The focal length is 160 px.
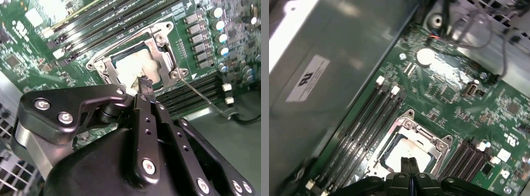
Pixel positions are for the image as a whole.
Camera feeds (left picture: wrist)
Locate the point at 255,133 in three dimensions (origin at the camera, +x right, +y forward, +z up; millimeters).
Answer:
(130, 166, -38)

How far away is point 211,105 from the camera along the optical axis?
0.215 m

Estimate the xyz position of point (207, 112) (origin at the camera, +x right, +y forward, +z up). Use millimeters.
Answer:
(104, 217, -21)

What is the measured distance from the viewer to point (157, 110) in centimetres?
11.7

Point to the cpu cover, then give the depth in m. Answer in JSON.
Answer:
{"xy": [164, 49], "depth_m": 0.175}

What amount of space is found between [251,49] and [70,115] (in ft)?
0.660

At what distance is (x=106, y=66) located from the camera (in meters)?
0.177

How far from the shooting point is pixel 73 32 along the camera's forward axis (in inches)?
6.31

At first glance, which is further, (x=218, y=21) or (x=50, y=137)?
(x=218, y=21)

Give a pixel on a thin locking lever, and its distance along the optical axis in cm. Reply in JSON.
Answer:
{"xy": [202, 95], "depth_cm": 20.1}

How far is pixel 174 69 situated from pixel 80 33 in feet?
0.352

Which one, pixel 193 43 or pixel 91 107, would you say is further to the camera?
pixel 193 43

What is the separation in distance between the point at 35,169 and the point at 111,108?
8.53 inches

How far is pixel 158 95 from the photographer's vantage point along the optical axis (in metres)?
0.206

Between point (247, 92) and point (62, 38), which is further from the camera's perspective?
point (247, 92)

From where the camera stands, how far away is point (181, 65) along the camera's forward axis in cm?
18.5

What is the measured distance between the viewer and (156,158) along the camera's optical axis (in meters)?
0.068

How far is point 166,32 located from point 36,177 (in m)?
0.271

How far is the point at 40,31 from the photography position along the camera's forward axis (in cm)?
16.3
